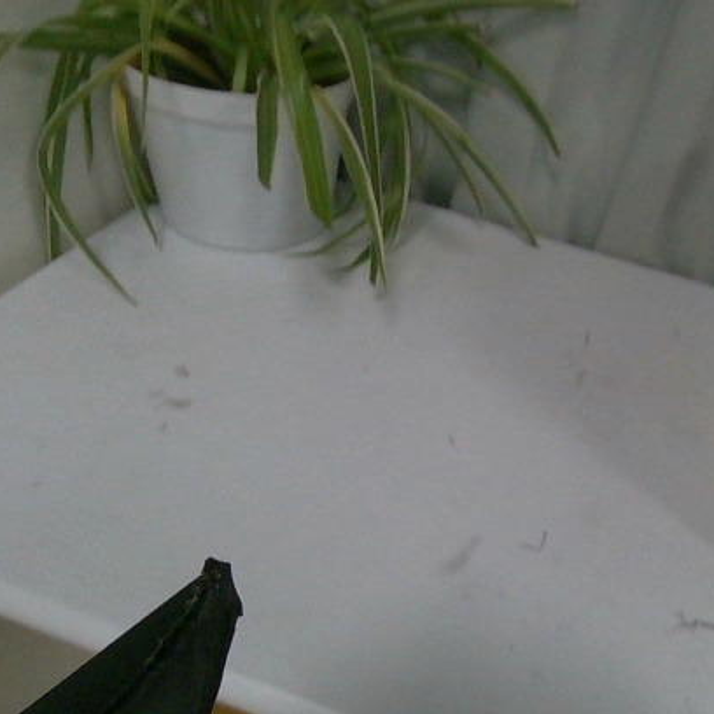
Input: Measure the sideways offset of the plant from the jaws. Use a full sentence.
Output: Seen from the wrist camera, the plant is offset from the fingertips by 114 millimeters left.
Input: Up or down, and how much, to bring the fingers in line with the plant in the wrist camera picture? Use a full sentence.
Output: To line the gripper up with the plant in its own frame, it must move 57 millimeters up.
